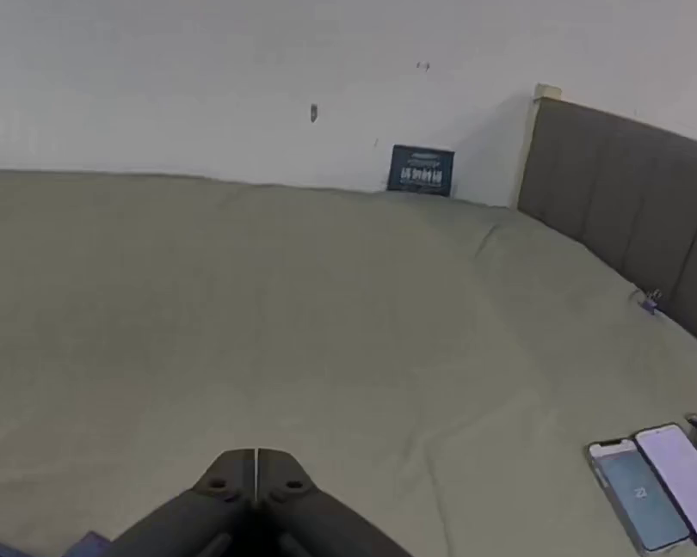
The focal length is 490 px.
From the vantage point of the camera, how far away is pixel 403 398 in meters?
0.510

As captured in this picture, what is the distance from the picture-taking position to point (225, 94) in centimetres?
112.0

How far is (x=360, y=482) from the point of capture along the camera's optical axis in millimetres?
402

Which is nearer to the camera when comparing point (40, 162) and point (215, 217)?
point (215, 217)

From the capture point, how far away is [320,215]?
0.996 m

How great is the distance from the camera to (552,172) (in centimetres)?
111.2

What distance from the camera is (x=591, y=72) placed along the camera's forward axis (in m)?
1.259

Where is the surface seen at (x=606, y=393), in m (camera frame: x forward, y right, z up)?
(0.555, 0.323, -0.144)

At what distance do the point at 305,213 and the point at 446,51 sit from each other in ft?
1.965

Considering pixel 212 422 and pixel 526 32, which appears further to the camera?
pixel 526 32

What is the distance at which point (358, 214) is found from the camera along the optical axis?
1029mm

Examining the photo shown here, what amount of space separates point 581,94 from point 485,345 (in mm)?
1038

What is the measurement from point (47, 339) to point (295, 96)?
88.8 cm

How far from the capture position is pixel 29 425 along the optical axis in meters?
0.362

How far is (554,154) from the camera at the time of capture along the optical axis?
110.9 centimetres

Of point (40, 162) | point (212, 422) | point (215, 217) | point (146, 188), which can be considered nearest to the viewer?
point (212, 422)

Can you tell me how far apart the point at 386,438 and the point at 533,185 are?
945 mm

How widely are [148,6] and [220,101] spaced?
0.997ft

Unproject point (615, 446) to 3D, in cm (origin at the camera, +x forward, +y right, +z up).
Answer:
(47.8, 29.8, -18.5)

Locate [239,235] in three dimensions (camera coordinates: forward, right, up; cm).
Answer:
(83.0, -18.8, 7.5)

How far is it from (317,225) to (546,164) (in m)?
0.618

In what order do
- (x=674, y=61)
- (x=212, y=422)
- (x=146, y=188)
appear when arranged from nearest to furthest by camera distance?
(x=212, y=422) < (x=146, y=188) < (x=674, y=61)

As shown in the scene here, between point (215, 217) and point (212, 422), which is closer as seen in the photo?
point (212, 422)
